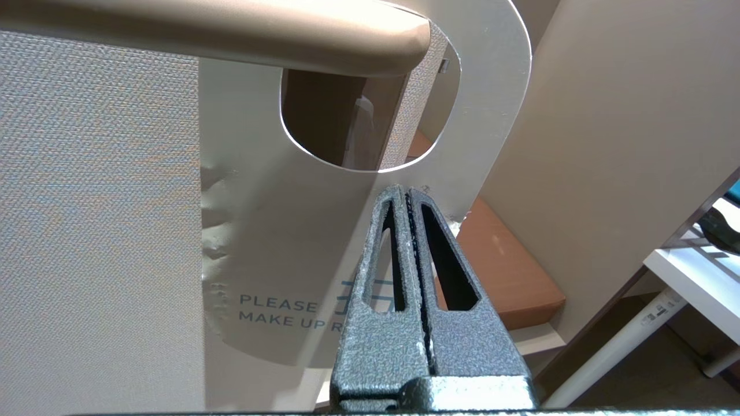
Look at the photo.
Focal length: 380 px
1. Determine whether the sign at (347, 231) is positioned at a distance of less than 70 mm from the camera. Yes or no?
No
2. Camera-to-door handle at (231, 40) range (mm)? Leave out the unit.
79
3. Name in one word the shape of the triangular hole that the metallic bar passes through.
Round
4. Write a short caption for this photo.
Gripper near a hanging door sign
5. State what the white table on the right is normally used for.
It is normally used as a surface for working or putting things on.
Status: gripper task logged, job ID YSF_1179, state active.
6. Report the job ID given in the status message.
The job ID is YSF_1179.
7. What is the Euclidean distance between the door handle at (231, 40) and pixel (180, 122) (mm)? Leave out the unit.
100
